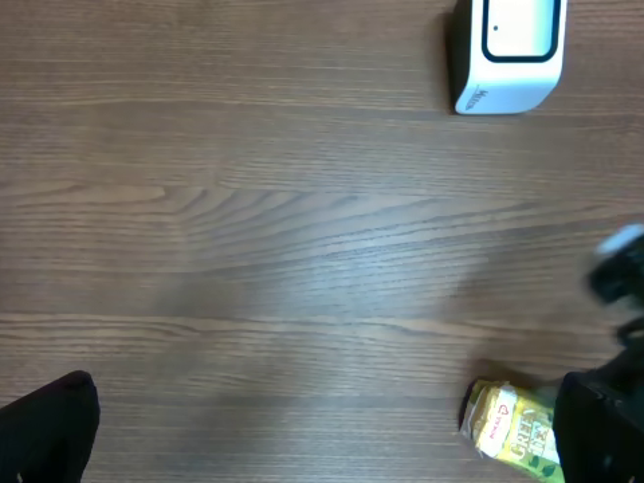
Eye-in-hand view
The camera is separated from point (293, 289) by 16.2 in.
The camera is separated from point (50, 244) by 15.7 in.
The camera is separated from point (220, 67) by 17.2 in.
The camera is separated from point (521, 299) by 16.9 in.
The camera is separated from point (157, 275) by 15.9 in.
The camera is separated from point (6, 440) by 2.7 in.
